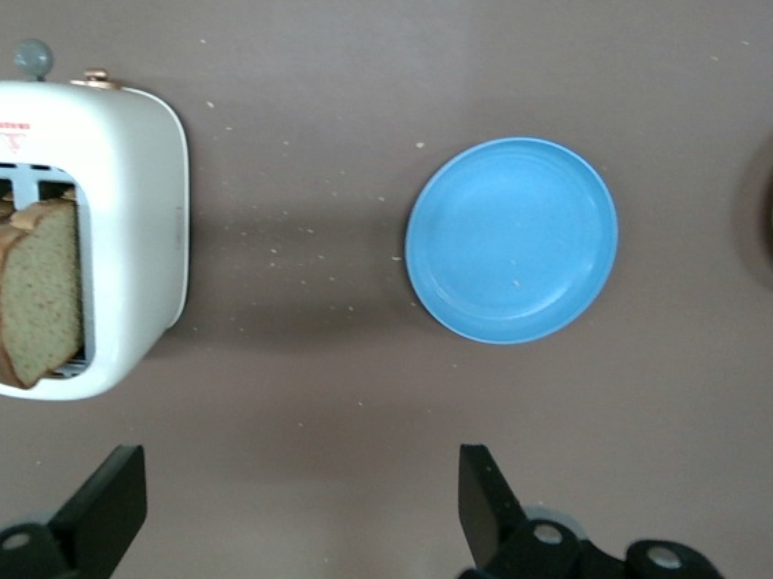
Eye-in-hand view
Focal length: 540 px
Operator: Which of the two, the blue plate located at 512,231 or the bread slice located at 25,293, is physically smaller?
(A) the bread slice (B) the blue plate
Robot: A
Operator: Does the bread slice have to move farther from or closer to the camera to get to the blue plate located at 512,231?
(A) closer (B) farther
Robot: B
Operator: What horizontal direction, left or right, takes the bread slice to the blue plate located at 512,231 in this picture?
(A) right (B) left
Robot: A
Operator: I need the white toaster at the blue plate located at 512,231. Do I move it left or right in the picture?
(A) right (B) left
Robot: A
